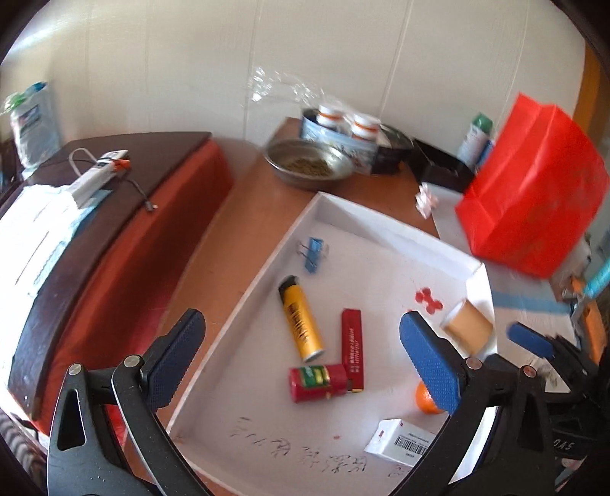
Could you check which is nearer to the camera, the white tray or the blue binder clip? the white tray
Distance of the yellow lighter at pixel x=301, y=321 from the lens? roughly 19.0 centimeters
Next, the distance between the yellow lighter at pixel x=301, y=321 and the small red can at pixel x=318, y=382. roughly 5.5 centimeters
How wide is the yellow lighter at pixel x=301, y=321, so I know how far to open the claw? roughly 2.2 centimeters
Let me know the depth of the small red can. roughly 15.1 centimeters
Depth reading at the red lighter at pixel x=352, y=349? roughly 18.7 centimeters
